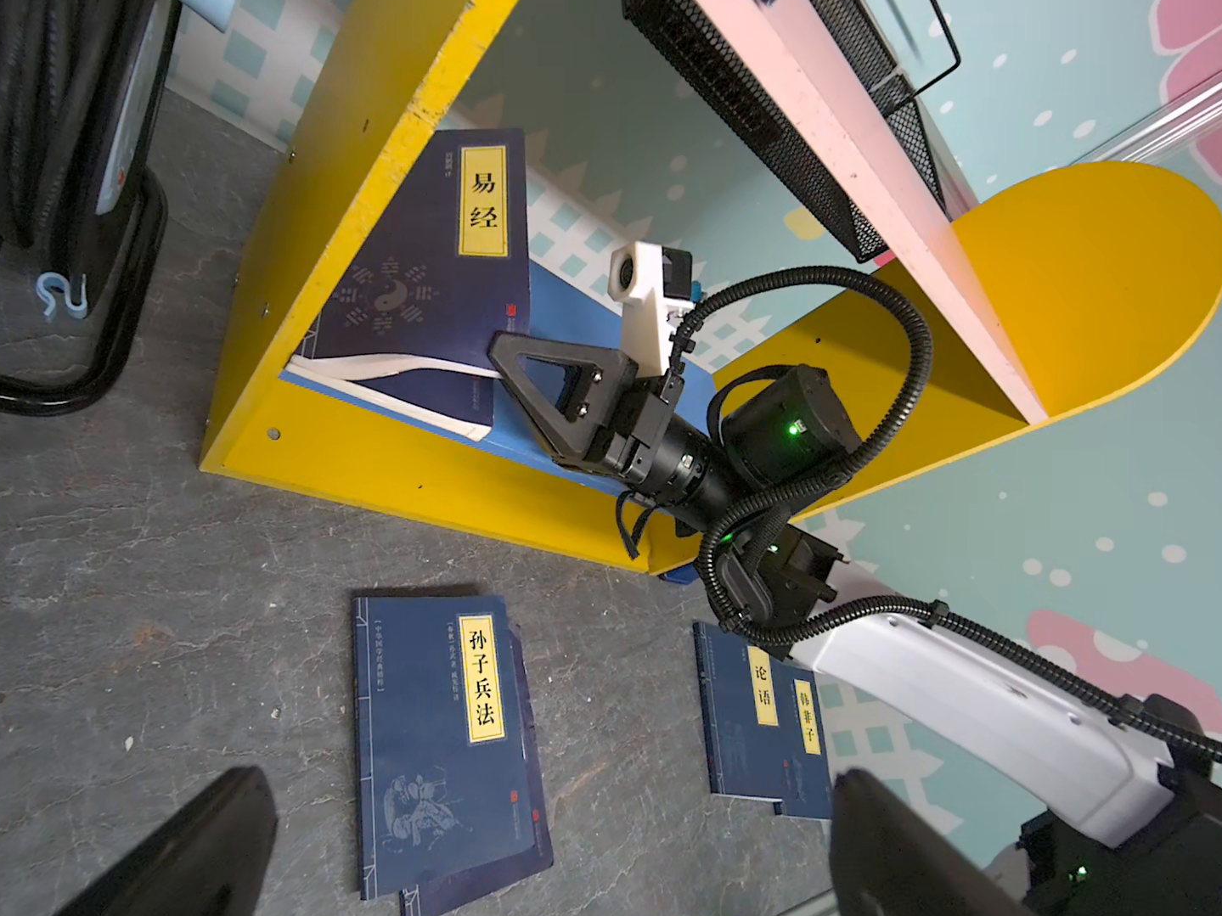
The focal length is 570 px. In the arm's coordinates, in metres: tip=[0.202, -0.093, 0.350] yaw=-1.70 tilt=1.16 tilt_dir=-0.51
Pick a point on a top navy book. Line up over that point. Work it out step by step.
Top navy book: at (430, 289)
Spot straight below the gripper: (145, 841)
Offset right in the image ≈ 0.029 m
Offset up in the image ≈ 0.259 m
Image right, in the arm's axes = (cos(yaw), sin(yaw)) = (cos(-1.70), sin(-1.70)) = (-0.129, -0.992)
Image up, in the arm's axes = (-sin(yaw), cos(yaw)) = (0.992, -0.129)
Move = offset right × image right + offset up × image up = 0.029 × (-0.129, -0.992) + 0.259 × (0.992, -0.129) = (0.253, -0.062) m
New position = tip + move = (0.202, -0.093) + (0.253, -0.062) = (0.455, -0.155) m
Distance to move = √(0.253² + (-0.062)²) = 0.260 m
Lined up to begin with (within 0.02 m)? 0.260 ≥ 0.02, so no
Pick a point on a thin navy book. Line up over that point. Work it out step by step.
Thin navy book: at (436, 896)
Spot straight below the gripper: (145, 841)
Offset right in the image ≈ 0.184 m
Offset up in the image ≈ -0.029 m
Image right, in the arm's axes = (cos(yaw), sin(yaw)) = (cos(-1.70), sin(-1.70)) = (-0.129, -0.992)
Image up, in the arm's axes = (-sin(yaw), cos(yaw)) = (0.992, -0.129)
Move = offset right × image right + offset up × image up = 0.184 × (-0.129, -0.992) + (-0.029) × (0.992, -0.129) = (-0.053, -0.179) m
New position = tip + move = (0.202, -0.093) + (-0.053, -0.179) = (0.149, -0.272) m
Distance to move = √((-0.053)² + (-0.179)²) = 0.187 m
Lined up to begin with (within 0.02 m)? 0.187 ≥ 0.02, so no
